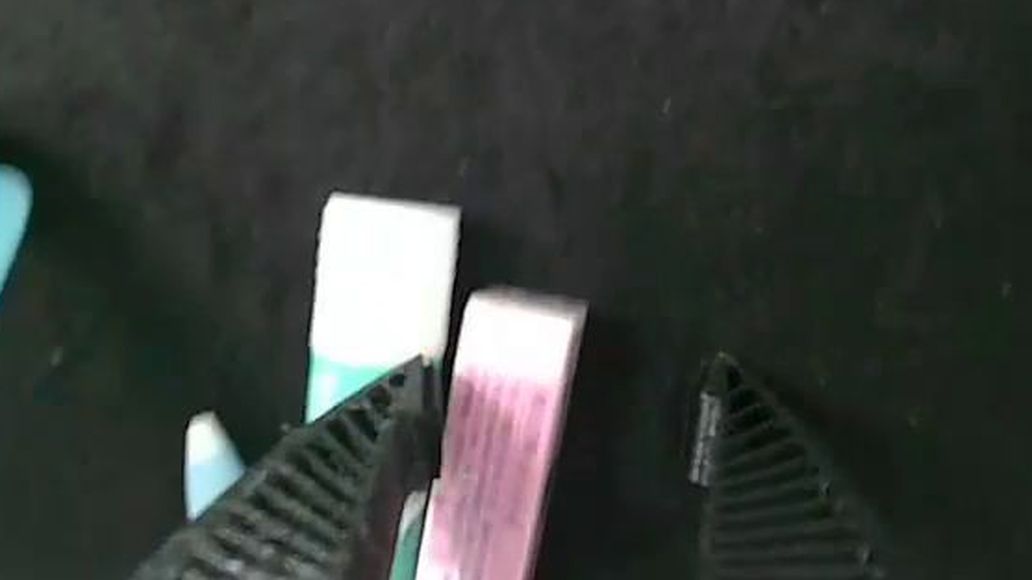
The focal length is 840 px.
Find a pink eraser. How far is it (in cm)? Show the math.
Location: (493, 530)
Edge pixels: (432, 490), (543, 512)
Size in the image = sqrt((543 - 432)**2 + (512 - 490)**2) = 113 px
True size ~ 1.7 cm
Depth = focal length * true size / size in the image = 840 * 1.7 / 113 = 12.6 cm
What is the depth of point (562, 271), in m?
0.134
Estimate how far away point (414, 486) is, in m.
0.119
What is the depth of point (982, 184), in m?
0.118
